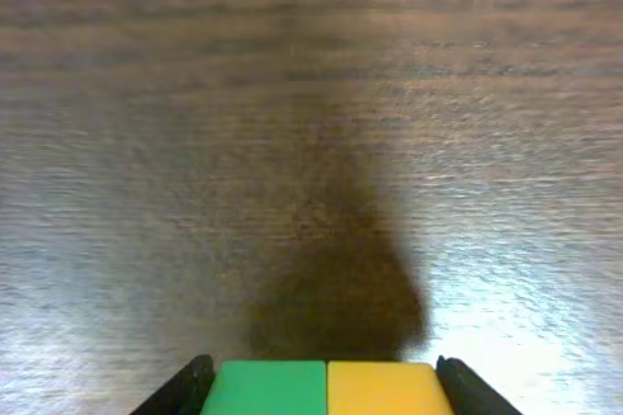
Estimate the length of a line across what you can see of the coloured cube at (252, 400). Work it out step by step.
True span ≈ 2.2 cm
Opposite edges: (207, 400), (325, 400)
Apparent span = 325 - 207 = 118 px
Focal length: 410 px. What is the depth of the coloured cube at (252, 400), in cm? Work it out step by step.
Depth = focal length × true span / apparent span = 410 × 2.2 / 118 = 7.6 cm
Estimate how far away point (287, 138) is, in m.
0.09
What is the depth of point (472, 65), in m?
0.09
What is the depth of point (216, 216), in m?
0.09
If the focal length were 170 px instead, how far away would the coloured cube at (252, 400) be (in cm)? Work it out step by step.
Depth = focal length × true span / apparent span = 170 × 2.2 / 118 = 3.2 cm
